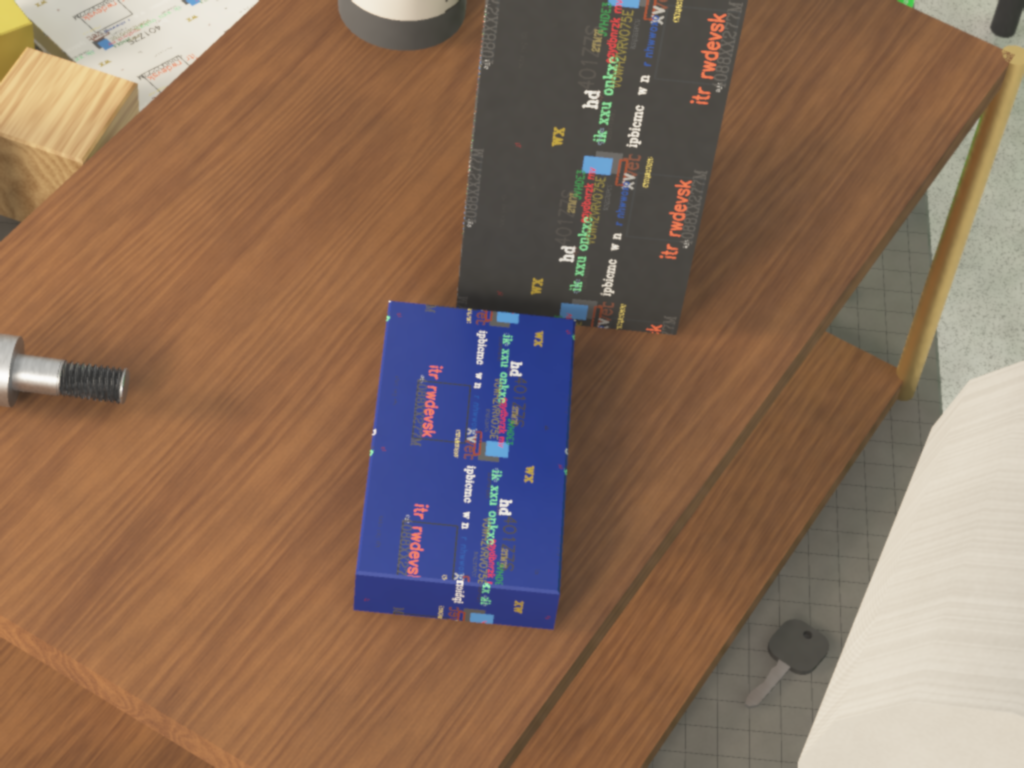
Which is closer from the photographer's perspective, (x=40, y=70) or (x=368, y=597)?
(x=368, y=597)

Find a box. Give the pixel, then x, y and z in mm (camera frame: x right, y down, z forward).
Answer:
[468, 467], at (-13, 26, 752)

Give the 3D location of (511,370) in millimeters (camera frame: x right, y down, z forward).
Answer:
(0, -4, 778)

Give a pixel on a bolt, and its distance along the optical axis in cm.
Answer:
[55,376], 76.6 cm

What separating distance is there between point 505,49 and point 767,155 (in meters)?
0.182

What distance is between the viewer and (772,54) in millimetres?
912

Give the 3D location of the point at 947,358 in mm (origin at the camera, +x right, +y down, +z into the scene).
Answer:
(416, -24, 2327)

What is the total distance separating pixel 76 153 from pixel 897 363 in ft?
1.229

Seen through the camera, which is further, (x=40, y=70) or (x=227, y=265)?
(x=40, y=70)

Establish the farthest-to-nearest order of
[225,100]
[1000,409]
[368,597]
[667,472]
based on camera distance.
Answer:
[225,100] → [667,472] → [368,597] → [1000,409]

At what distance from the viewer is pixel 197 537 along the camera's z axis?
2.467ft

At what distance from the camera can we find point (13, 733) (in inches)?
36.24

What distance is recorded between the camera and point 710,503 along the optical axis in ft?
3.337

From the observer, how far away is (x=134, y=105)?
1092 millimetres

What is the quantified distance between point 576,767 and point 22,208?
0.368 metres

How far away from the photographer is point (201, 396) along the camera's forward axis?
2.581ft

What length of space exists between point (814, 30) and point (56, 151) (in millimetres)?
341

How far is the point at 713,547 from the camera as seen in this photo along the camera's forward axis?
3.291 feet

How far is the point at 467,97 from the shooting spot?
0.883m
